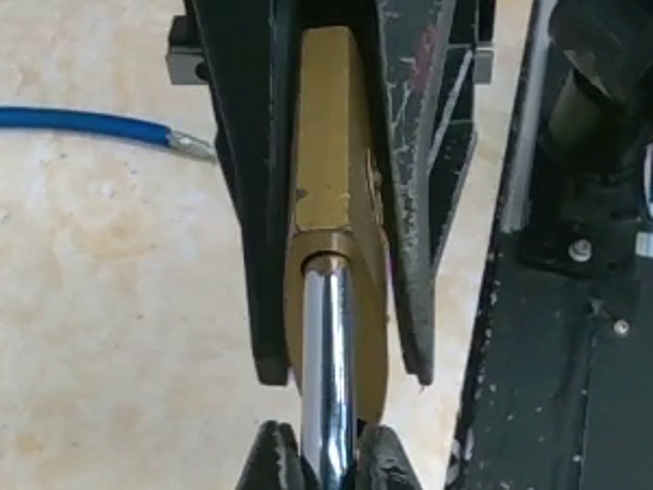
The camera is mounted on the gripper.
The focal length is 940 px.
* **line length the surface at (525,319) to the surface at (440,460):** 4 in
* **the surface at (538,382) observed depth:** 20 in
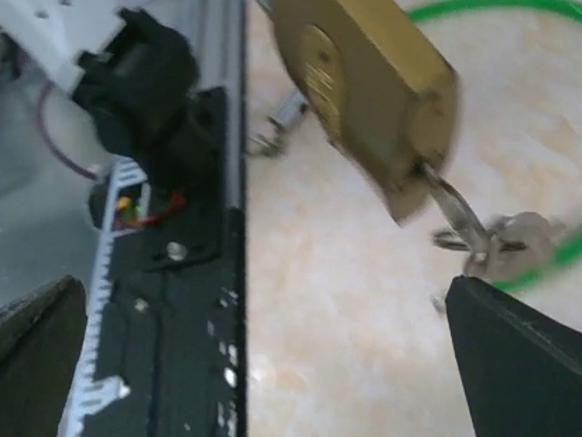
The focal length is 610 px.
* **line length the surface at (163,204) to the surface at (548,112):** 12 in
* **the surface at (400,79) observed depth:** 4 in
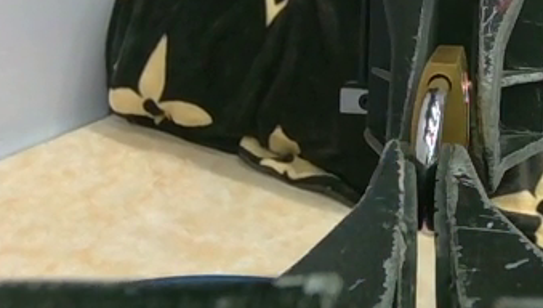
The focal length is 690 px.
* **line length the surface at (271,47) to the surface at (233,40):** 2 in
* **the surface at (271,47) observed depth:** 32 in
